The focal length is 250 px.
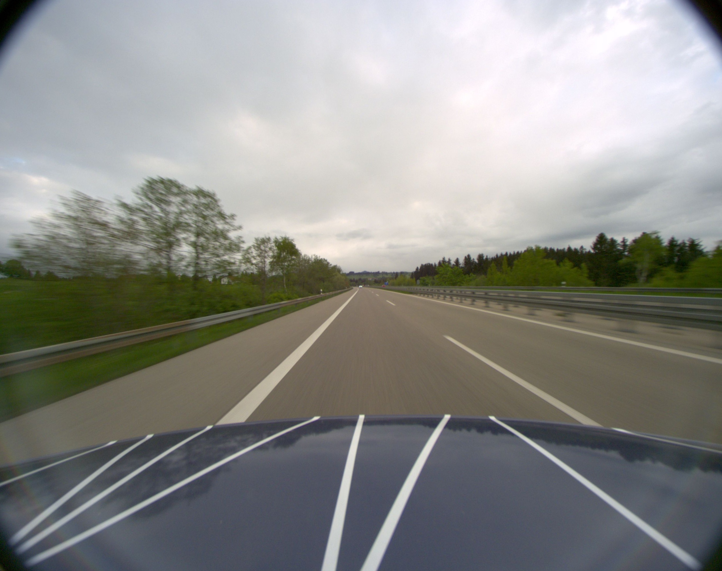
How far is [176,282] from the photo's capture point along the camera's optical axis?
1811 cm

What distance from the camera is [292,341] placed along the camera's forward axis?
310 inches

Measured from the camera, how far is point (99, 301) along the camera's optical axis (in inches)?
395

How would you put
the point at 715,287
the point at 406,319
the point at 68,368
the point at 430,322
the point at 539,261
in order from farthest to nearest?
the point at 539,261 > the point at 715,287 > the point at 406,319 > the point at 430,322 > the point at 68,368

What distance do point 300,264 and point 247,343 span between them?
4037 centimetres

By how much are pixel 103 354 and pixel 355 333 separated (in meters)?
6.10

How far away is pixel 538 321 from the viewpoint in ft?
31.5

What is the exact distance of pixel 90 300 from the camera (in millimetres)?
9120

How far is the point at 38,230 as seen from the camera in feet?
45.6

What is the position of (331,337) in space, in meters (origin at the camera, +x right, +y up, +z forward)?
(-1.03, -1.62, 8.30)

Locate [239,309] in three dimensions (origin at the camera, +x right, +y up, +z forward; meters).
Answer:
(-9.78, -1.65, 20.16)

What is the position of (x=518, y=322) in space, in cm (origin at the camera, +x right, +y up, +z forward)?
(595, -129, 964)

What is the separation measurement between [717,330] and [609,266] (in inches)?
3754

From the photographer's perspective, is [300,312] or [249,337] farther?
[300,312]

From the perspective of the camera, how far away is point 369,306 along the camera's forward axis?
19034 mm

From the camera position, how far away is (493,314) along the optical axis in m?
12.0

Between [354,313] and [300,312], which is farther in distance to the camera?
[300,312]

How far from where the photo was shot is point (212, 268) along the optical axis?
65.3 ft

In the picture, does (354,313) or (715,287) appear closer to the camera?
(354,313)

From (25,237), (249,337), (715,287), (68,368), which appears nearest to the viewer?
(68,368)

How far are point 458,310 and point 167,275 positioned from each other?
2046 cm

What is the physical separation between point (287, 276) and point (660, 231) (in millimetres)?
49039

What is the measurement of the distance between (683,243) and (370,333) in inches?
4550
